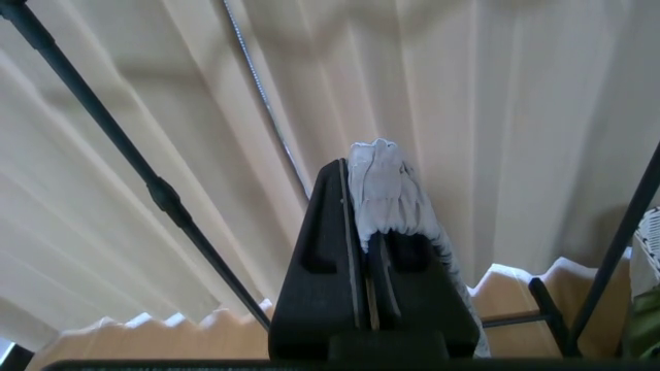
(1) Depth reading at the spot at (283, 183)?
Solution: From where the picture was taken, the spot at (283, 183) is about 82.9 centimetres away.
(2) How far back from the lens is the spot at (231, 236)?
Solution: From where the picture was taken, the spot at (231, 236) is about 93.5 centimetres away.
(3) Give me the range from the camera to the spot at (569, 49).
Solution: By my estimate, the spot at (569, 49) is 62.7 centimetres from the camera.
(4) What's the distance to the spot at (233, 78) from the camera position?
Solution: The depth of the spot at (233, 78) is 63.3 centimetres.
(5) I want to know how far the spot at (210, 302) is from the camera.
Solution: In camera coordinates, the spot at (210, 302) has a depth of 129.8 centimetres.
(6) distance from camera to the spot at (627, 215)?
Solution: The spot at (627, 215) is at a depth of 59.1 centimetres.
(7) Quick one: depth of the spot at (113, 75)?
Solution: Seen from the camera, the spot at (113, 75) lies at a depth of 60.0 centimetres.
